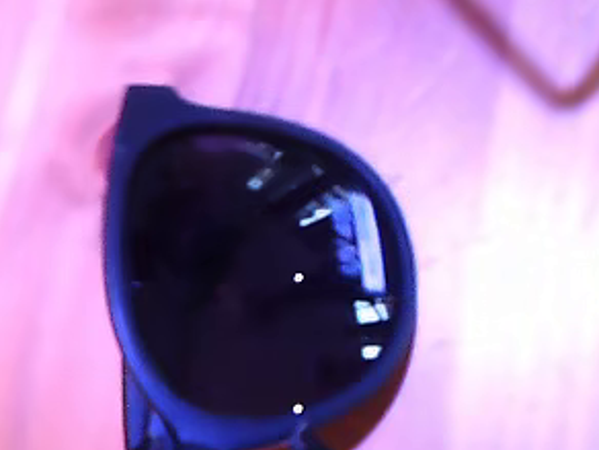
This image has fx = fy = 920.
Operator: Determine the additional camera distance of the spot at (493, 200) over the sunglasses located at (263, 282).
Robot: 26 mm
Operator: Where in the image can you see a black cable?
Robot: The camera can't see the black cable from here.
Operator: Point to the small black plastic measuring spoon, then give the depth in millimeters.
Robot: I don't see the small black plastic measuring spoon anywhere in the frame.
